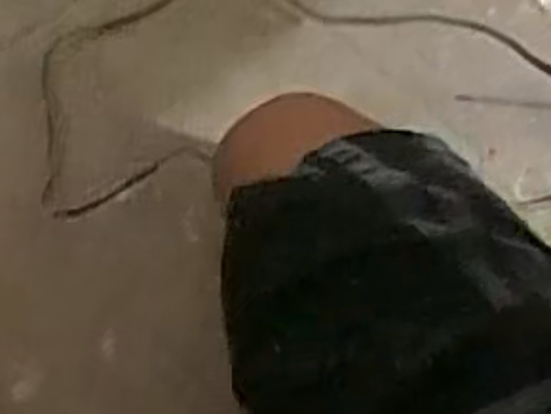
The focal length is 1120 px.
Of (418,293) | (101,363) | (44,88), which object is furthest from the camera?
(44,88)

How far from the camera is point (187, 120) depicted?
3.170 ft

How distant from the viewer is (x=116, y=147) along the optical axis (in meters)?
0.945

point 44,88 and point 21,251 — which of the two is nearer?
point 21,251

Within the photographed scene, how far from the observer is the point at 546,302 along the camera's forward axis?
0.634 m

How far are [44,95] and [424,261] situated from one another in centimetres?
43.3

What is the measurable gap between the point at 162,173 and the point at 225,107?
0.128 m

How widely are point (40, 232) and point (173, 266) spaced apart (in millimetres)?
105

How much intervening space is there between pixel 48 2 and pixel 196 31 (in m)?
0.136

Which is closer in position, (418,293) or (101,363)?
(418,293)

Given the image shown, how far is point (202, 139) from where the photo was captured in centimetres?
96.2

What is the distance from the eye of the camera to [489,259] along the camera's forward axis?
0.660 m

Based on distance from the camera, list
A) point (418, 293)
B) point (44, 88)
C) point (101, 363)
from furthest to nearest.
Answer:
point (44, 88) > point (101, 363) > point (418, 293)

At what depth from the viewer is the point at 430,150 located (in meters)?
0.761

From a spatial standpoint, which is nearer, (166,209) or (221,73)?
(166,209)

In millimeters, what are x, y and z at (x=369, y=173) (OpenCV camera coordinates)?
(60, -21, 714)

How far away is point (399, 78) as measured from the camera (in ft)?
3.234

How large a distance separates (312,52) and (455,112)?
0.137 meters

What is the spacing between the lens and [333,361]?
2.066 ft

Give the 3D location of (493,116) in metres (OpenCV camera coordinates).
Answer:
(0.189, -0.078, 0.970)

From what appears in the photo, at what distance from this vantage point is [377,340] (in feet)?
2.081

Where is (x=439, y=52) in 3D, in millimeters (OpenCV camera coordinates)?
(146, -138, 989)
